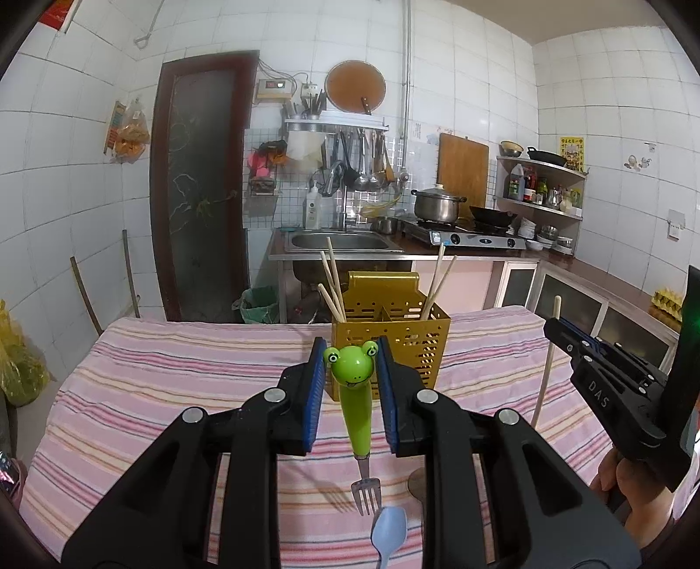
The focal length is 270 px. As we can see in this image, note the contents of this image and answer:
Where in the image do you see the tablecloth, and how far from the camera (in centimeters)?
[176, 371], 35.4 centimeters

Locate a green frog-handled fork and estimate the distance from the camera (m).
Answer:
[356,402], 0.110 m

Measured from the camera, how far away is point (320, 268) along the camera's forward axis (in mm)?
1175

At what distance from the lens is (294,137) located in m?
1.253

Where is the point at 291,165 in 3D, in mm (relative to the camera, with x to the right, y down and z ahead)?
(-328, -631, 1389)

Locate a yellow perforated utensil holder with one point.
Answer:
[388,345]

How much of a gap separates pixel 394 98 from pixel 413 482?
1818 millimetres

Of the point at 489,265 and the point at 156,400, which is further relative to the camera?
the point at 489,265

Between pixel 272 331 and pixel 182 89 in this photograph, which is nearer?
pixel 272 331

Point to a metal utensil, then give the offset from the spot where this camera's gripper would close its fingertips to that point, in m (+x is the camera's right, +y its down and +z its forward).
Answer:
[417,486], offset (0.074, 0.193, 0.093)

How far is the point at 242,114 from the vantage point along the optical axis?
1.272m

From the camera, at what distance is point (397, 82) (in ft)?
4.529

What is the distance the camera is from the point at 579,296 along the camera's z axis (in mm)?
1111

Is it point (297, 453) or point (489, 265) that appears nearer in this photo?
point (297, 453)

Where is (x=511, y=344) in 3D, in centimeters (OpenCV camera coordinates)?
(34.2, 14.0, 48.8)

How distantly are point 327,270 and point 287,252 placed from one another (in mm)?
724

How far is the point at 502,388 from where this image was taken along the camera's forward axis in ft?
1.219

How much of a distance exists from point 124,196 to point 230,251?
2.865ft

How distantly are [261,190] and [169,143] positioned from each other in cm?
73.5

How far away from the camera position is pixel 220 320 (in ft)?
5.580

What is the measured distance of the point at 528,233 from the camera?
5.742ft

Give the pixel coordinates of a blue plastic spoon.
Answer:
(388, 535)
